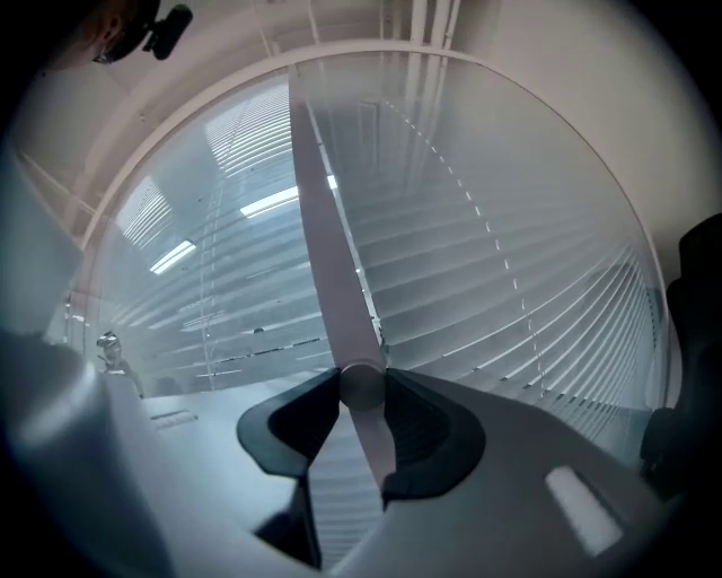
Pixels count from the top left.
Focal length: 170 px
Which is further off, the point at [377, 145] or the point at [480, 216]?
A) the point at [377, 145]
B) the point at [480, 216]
A
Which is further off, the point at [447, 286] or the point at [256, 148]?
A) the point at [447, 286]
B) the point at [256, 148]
B
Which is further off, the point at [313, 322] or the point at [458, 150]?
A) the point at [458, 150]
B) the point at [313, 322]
A
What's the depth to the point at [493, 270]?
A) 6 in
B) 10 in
A
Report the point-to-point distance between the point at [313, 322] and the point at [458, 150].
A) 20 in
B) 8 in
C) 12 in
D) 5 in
C
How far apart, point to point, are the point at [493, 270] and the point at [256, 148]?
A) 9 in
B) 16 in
B
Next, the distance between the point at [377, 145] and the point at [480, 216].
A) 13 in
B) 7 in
B
